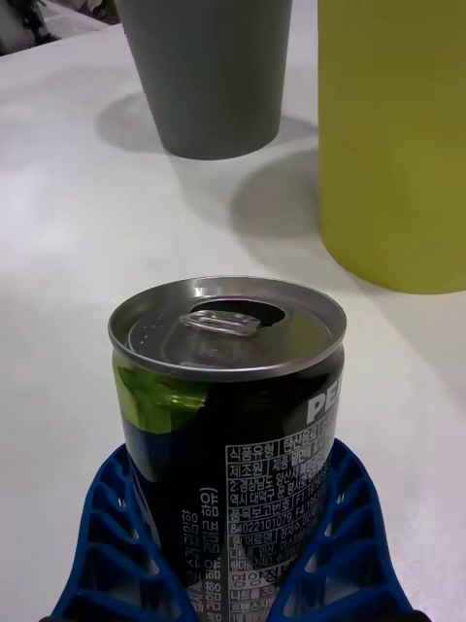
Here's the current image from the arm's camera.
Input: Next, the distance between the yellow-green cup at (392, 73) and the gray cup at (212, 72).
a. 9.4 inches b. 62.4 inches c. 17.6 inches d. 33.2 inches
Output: a
